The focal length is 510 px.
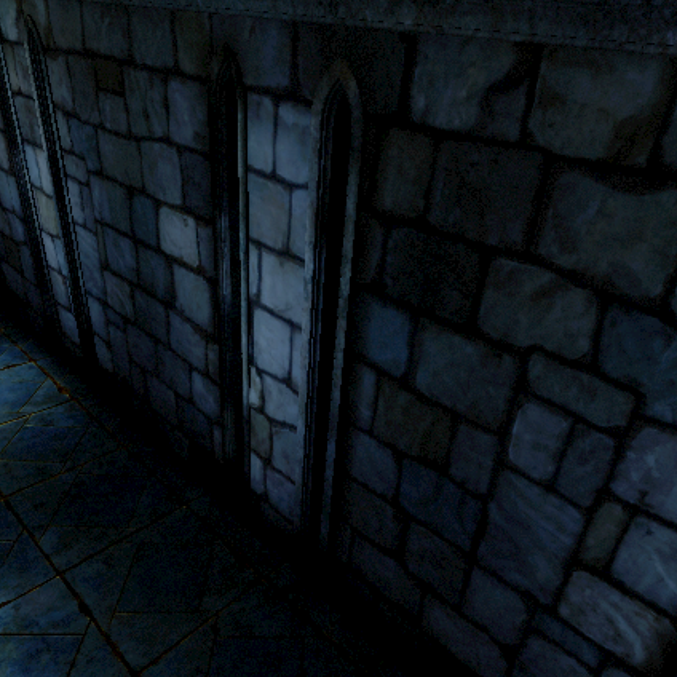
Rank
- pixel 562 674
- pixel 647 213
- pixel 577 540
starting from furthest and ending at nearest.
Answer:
pixel 562 674, pixel 577 540, pixel 647 213

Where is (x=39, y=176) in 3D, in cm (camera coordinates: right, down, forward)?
(-309, -170, 591)

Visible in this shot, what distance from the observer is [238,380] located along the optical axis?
4.42 m

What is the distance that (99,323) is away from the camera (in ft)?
19.6

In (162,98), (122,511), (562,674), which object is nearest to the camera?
(562,674)

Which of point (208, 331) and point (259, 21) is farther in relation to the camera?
point (208, 331)

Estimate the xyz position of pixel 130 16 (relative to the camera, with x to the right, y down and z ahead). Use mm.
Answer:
(-1414, -2237, 3857)

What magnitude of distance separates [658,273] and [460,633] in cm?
262

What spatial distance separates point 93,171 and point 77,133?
0.36 meters

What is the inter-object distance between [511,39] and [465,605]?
3.08 m

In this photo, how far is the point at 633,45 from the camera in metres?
1.68

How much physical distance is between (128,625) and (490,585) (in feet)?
8.71

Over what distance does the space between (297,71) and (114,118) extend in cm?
224

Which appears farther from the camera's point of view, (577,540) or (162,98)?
(162,98)

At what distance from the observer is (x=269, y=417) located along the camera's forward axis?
13.4ft

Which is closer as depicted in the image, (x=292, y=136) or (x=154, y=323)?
(x=292, y=136)

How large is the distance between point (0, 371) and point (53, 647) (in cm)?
402

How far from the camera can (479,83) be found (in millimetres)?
2132

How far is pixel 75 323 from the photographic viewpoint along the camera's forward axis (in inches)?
255

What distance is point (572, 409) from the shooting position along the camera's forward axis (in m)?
2.22

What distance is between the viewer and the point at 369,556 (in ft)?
12.1

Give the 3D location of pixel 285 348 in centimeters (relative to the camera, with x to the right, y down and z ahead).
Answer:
(-35, 8, 368)

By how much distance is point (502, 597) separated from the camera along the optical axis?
286 cm
